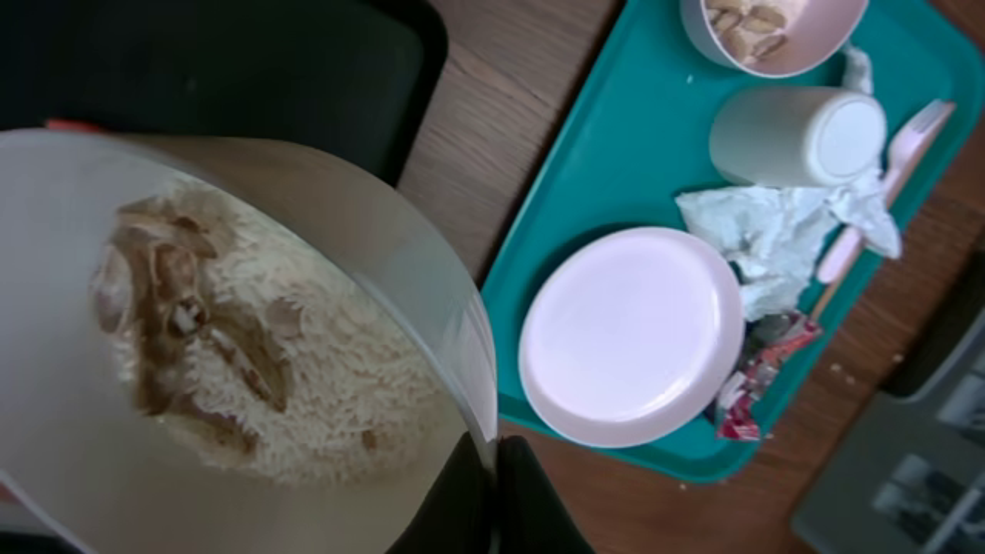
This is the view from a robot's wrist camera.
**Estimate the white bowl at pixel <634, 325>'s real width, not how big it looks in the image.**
18.6 cm

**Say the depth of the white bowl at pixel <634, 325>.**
40.4 cm

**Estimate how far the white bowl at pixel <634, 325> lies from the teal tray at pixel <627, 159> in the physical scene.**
13.2 cm

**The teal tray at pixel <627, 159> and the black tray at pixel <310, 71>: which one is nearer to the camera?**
the black tray

